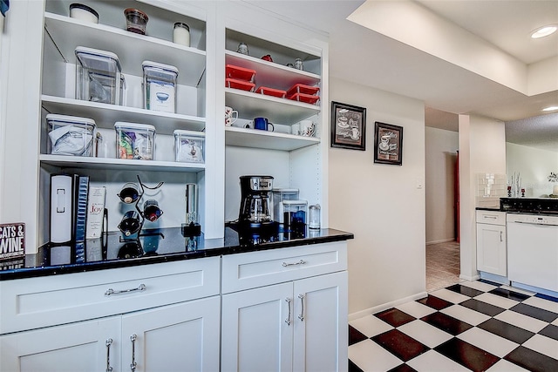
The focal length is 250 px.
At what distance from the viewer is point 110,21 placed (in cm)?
136

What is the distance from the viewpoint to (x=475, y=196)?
3.23 meters

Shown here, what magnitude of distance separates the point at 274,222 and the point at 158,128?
879mm

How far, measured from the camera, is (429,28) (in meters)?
1.78

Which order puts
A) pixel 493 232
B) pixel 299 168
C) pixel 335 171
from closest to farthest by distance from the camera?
pixel 299 168 → pixel 335 171 → pixel 493 232

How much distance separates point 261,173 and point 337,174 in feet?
2.28

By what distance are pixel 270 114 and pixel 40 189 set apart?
4.15ft

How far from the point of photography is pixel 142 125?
48.4 inches

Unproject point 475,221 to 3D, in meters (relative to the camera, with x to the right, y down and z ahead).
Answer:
(2.50, 0.46, 3.21)

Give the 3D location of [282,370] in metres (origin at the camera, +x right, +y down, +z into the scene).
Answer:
(0.01, 0.87, 1.19)

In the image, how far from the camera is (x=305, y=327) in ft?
4.14

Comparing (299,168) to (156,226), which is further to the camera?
(299,168)

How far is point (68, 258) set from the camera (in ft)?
2.97

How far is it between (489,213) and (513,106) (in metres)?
1.28

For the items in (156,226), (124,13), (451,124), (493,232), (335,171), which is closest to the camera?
(124,13)

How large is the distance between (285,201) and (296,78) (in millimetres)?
795

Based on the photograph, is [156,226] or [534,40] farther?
[534,40]

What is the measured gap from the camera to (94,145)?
122cm

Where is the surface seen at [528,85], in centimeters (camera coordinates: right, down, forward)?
(253, -101, 255)

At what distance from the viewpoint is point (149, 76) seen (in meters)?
1.27

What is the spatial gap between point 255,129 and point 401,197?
5.78 feet

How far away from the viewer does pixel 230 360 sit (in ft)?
3.53

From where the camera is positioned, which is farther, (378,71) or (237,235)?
(378,71)
